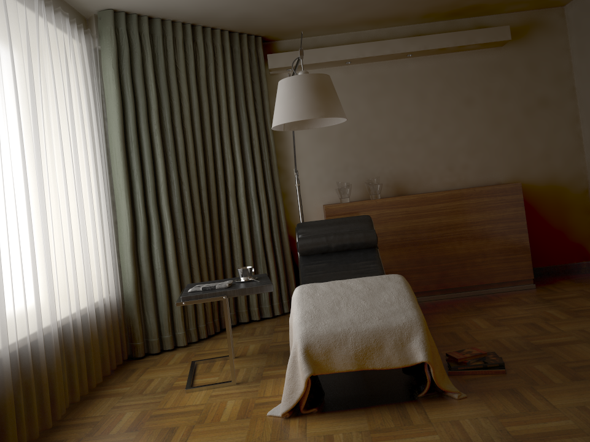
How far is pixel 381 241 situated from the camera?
459 cm

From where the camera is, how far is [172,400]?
2.96 meters

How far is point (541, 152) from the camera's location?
495 cm

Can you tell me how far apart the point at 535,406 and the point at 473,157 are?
3.04m

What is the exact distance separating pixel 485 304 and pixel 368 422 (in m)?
2.17

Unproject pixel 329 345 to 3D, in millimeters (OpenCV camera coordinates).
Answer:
(159, 562, 2513)

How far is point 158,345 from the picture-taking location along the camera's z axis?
12.9ft

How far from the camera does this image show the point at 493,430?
2.17 meters

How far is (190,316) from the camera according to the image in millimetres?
4099

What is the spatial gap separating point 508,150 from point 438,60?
105 centimetres

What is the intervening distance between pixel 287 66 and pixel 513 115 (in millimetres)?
2148

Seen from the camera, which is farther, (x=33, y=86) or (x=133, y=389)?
(x=133, y=389)

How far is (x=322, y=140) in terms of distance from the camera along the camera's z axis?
197 inches

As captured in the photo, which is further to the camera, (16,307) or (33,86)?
(33,86)

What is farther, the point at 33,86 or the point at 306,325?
the point at 33,86

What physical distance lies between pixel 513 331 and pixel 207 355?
2001mm

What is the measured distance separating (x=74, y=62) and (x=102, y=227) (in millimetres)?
1072

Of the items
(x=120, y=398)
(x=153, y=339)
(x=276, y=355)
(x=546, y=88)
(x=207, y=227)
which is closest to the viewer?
(x=120, y=398)

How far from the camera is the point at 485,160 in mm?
4970

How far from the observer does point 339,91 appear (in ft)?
16.3

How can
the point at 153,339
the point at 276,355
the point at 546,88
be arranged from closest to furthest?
the point at 276,355, the point at 153,339, the point at 546,88

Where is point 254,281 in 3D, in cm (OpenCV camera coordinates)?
(-24, 36, 330)

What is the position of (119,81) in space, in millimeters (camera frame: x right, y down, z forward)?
(-1245, -992, 3792)
